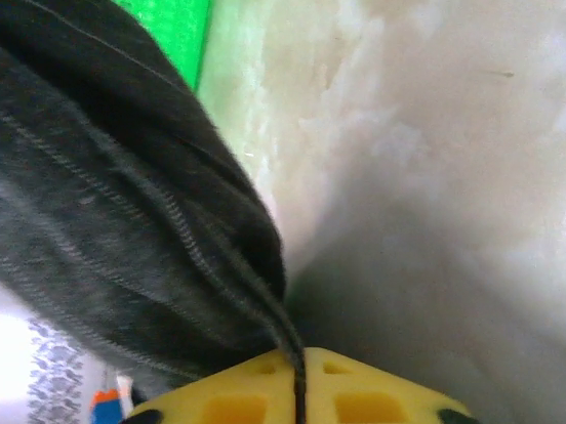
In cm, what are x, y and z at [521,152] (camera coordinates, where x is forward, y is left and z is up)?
(9.9, -6.0, 1.5)

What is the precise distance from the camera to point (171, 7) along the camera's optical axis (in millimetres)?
256

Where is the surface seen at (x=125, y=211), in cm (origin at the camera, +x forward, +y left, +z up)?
(7.4, 2.8, 0.0)

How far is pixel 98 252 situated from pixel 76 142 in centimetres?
2.0

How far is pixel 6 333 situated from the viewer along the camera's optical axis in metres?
0.554

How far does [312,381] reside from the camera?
7.3cm

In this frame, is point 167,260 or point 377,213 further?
point 377,213

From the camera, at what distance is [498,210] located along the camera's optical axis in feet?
0.339

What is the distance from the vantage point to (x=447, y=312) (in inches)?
4.58

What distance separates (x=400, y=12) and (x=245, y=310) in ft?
0.361

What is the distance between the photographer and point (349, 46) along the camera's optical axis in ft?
0.511

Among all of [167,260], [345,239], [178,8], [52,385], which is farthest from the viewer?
[52,385]

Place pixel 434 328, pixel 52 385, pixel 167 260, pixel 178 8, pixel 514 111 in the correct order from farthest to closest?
pixel 52 385, pixel 178 8, pixel 434 328, pixel 514 111, pixel 167 260

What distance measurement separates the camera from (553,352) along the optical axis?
0.091 metres

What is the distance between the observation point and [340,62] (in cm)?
16.0

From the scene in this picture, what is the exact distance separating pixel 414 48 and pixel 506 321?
0.087 meters

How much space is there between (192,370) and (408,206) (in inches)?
3.20

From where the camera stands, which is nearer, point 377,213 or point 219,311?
point 219,311

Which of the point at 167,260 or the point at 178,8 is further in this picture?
the point at 178,8

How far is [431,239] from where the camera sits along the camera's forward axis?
0.122m

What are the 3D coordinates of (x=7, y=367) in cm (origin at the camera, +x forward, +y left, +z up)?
(57.5, 38.7, -21.9)

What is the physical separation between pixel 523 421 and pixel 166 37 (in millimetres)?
271
